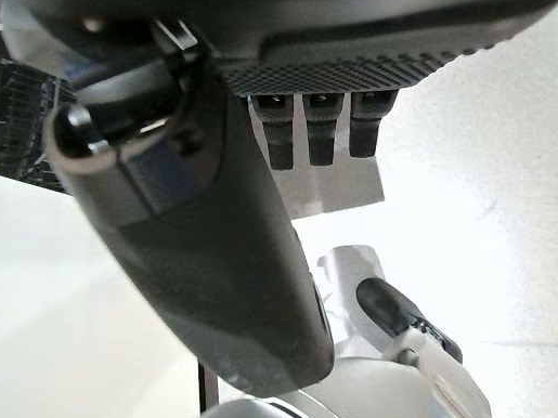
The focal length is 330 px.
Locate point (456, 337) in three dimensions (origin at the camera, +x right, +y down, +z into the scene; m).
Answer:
(0.314, 0.227, 0.552)

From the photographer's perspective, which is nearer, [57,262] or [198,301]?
[198,301]

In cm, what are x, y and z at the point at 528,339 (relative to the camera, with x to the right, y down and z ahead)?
(42.0, 22.0, 51.9)

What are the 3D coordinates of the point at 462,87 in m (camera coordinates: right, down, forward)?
(0.338, -0.225, 0.599)

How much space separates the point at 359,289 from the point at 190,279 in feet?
1.714

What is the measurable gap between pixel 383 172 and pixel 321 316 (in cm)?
56.6

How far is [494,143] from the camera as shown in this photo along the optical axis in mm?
568

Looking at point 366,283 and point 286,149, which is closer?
point 286,149

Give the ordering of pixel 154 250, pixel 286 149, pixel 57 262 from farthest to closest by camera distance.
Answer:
pixel 57 262
pixel 286 149
pixel 154 250

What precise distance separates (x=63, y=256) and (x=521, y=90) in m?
0.779

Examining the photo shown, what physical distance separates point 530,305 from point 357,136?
1.827 feet

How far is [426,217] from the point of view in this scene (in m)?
0.586

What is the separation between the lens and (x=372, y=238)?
613 mm

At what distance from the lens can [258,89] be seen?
0.086 m

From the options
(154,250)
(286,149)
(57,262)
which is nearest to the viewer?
(154,250)

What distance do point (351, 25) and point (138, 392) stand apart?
1.970ft

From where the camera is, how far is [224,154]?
0.176ft

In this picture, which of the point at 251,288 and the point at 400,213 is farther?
the point at 400,213

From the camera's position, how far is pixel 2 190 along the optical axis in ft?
1.377

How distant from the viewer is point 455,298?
0.557 metres

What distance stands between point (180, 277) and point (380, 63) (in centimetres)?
6.0

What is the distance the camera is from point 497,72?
584 mm

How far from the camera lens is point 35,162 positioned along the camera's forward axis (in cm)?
48.8
